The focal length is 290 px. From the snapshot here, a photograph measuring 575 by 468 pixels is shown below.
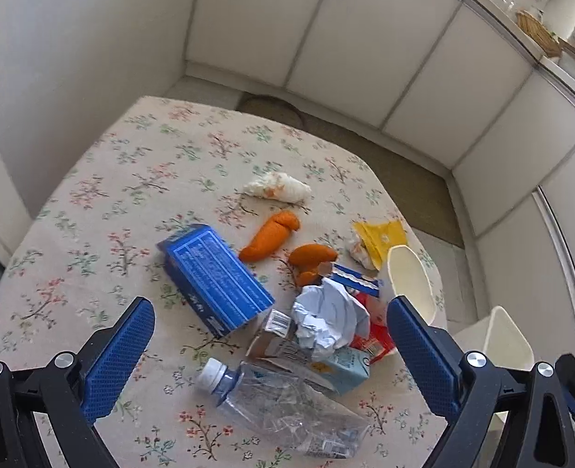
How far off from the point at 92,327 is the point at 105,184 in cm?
19.0

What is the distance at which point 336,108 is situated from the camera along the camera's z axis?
988 mm

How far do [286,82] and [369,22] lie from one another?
0.376 m

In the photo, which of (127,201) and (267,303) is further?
(127,201)

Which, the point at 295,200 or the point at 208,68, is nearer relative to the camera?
the point at 295,200

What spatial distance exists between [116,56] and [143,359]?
24.49 inches

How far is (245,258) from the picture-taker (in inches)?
13.05

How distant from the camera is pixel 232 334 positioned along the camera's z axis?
0.288 m

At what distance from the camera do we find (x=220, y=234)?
0.347 meters

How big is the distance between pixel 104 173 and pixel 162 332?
228 millimetres

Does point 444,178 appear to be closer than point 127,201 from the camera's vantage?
No

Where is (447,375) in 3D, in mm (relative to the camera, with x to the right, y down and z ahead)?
(46, 41, 65)

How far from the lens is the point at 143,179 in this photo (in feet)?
1.126

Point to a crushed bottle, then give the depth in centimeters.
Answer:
[286, 410], 24.1 centimeters

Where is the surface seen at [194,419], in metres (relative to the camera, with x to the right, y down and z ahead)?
(-0.087, 0.183, 0.226)

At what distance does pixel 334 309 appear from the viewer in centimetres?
26.9

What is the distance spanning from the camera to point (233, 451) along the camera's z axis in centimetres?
22.0

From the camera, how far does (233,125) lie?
0.446 m
